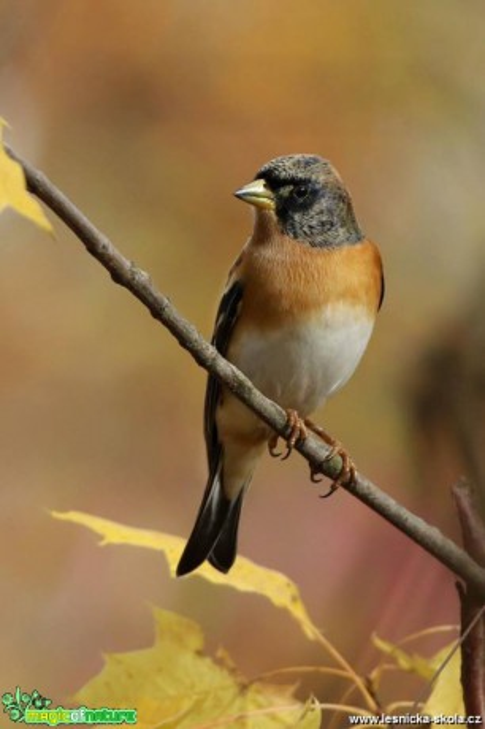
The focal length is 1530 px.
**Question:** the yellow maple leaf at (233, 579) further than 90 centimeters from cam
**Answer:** no

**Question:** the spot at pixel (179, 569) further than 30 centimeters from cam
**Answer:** yes

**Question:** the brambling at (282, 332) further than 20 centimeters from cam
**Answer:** yes

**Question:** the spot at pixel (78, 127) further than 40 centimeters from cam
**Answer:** yes

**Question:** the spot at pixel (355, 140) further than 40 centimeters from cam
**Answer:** yes

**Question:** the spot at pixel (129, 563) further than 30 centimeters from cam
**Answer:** yes

